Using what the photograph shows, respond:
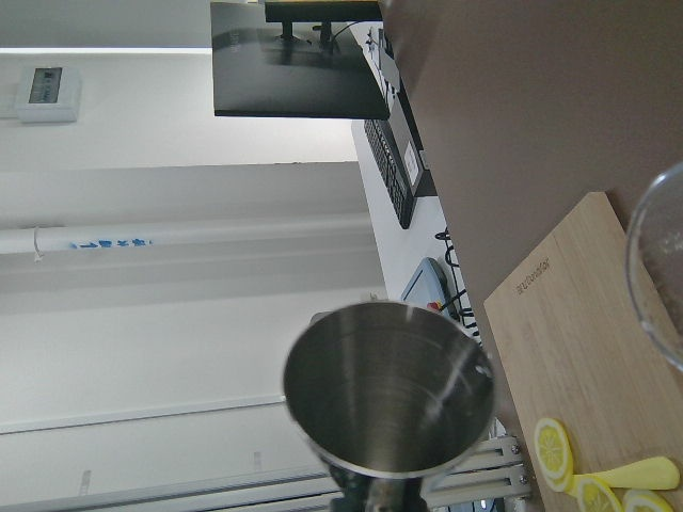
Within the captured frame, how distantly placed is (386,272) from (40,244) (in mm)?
1822

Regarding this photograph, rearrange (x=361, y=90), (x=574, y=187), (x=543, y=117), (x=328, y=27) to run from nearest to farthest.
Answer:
1. (x=574, y=187)
2. (x=543, y=117)
3. (x=361, y=90)
4. (x=328, y=27)

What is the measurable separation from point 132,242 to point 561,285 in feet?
7.667

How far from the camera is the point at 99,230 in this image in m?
2.403

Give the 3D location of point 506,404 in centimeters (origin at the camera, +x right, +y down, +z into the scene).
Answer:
(20.3, 18.1, 61.5)

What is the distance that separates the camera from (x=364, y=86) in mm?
960

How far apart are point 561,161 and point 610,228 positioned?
0.104 m

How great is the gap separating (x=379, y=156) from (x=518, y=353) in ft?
2.951

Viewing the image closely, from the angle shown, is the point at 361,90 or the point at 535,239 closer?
the point at 535,239

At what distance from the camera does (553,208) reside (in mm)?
508

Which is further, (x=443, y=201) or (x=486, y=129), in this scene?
(x=443, y=201)

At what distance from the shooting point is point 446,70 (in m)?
0.733

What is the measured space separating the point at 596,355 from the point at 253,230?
224.6 centimetres

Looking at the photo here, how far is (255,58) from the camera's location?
0.990 m

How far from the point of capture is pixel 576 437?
1.528 feet

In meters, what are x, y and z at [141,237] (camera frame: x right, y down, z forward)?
(-0.985, -0.106, 2.437)

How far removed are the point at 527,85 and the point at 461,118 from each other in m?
0.164

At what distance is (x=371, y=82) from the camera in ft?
3.201

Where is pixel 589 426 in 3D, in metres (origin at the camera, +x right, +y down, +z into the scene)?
(0.224, 0.151, 0.448)

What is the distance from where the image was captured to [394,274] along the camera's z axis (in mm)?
1394

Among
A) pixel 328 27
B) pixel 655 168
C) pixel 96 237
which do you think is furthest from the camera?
pixel 96 237

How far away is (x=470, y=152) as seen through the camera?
679 millimetres

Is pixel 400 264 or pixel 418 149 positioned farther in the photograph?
pixel 400 264
